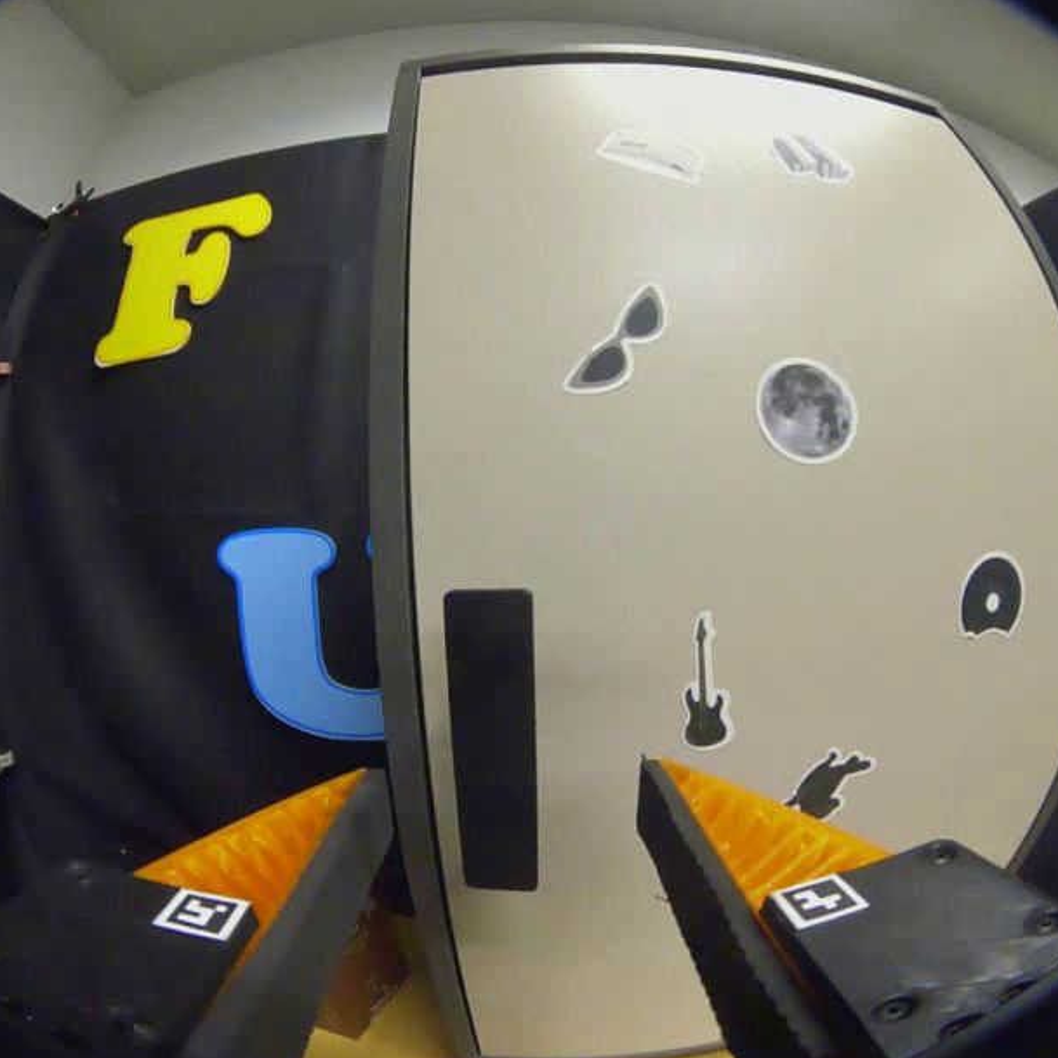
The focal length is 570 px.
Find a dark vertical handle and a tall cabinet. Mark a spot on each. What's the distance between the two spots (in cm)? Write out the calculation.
Dark vertical handle: at (492, 737), depth ≈ 20.5 cm
Tall cabinet: at (756, 542), depth ≈ 20.2 cm
Offset in the image plane ≈ 13.2 cm
Depth offset = 20.5 - 20.2 = 0.3 cm
Total distance = √(offset in the image plane² + depth offset²) = √(13.2² + 0.3²) = 13.2 cm
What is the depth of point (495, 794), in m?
0.204
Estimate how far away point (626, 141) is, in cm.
20.8
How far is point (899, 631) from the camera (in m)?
0.195
